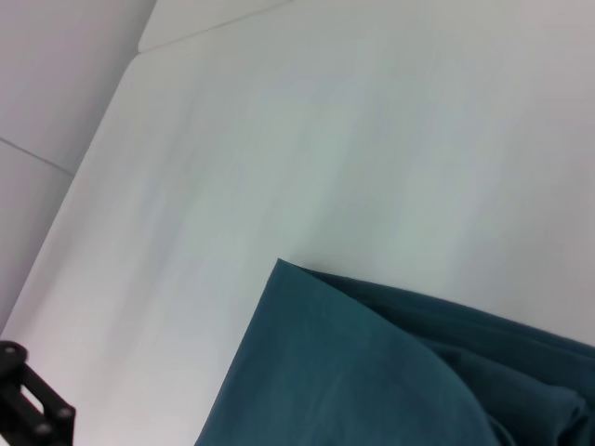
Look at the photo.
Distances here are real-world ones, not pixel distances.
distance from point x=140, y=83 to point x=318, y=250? 539 mm
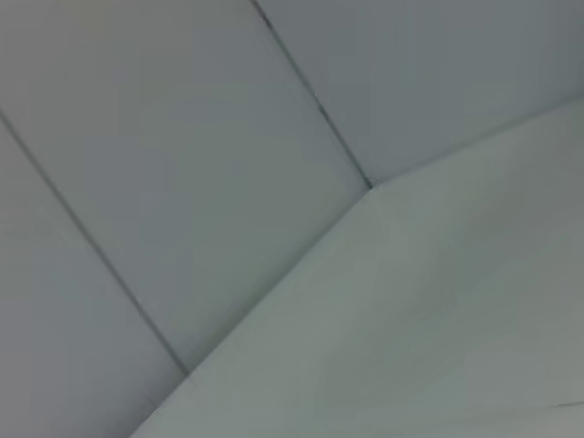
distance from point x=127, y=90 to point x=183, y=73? 82 mm
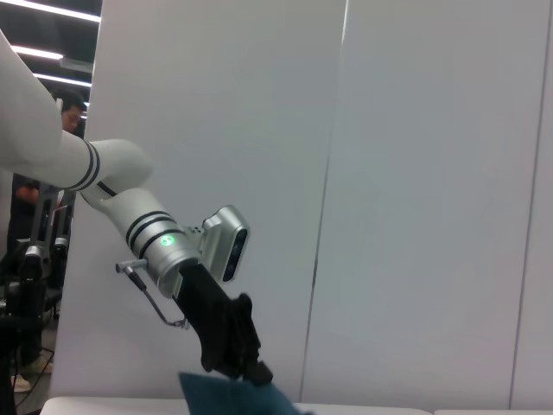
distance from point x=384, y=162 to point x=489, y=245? 255 mm
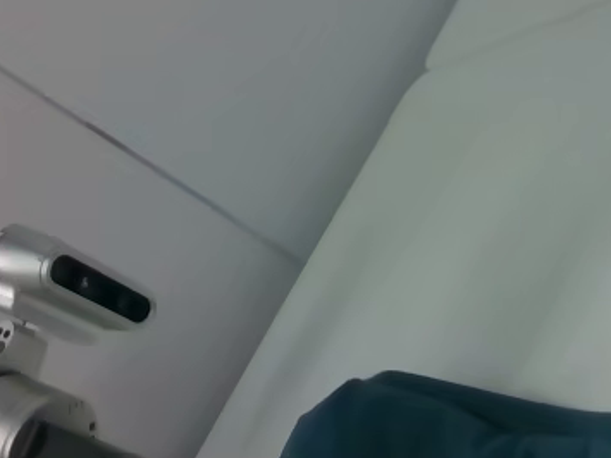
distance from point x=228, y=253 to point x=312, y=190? 105 mm
